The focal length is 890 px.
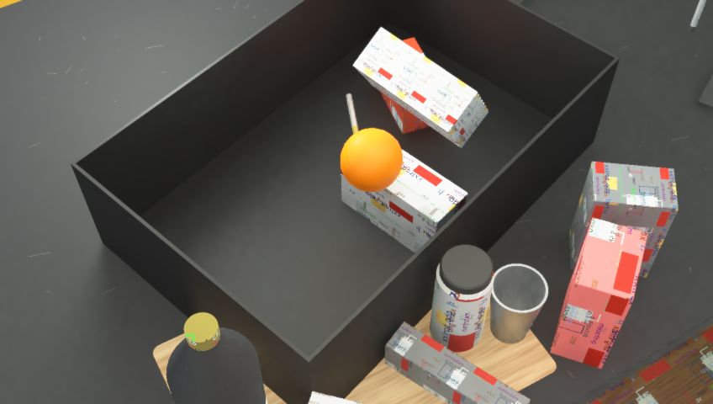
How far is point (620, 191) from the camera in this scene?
107.9cm

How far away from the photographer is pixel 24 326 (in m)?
1.143

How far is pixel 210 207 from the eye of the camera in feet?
4.112

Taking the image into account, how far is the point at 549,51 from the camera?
1.269m

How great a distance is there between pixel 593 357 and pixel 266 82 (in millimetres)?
595

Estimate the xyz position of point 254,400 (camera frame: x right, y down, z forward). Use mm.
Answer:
(-98, 190, 858)

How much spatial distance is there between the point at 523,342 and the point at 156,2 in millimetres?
850

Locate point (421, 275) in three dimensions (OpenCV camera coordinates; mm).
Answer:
(77, 86, 1051)

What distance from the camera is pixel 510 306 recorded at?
114.2cm

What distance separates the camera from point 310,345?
3.680 ft

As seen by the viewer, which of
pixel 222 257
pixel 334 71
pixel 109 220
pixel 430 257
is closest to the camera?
pixel 430 257

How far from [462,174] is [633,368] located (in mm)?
357

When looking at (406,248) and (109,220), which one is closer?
(109,220)

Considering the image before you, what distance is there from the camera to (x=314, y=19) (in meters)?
1.312

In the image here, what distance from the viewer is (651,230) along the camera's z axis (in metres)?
1.102

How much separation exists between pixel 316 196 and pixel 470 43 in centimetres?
34.9

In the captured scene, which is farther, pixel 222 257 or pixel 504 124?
pixel 504 124
